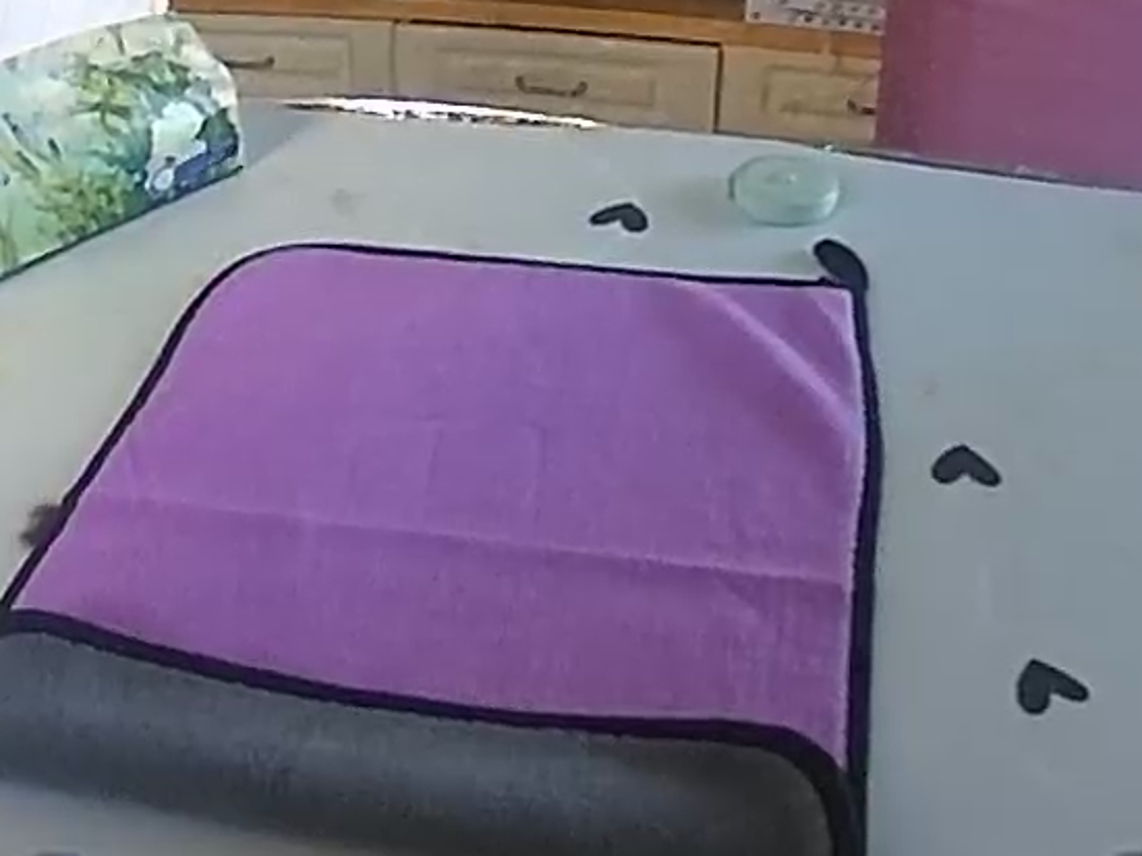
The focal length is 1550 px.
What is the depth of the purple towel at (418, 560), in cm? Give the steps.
Actual size ~ 29.3 cm
Opposite edges: (50, 537), (865, 590)
Size in the image = sqrt((865 - 50)**2 + (590 - 537)**2) = 817 px
Distance from the camera = focal length * actual size / size in the image = 1550 * 29.3 / 817 = 55.6 cm
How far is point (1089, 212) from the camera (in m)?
0.745
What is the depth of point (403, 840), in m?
0.443
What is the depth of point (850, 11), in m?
2.094
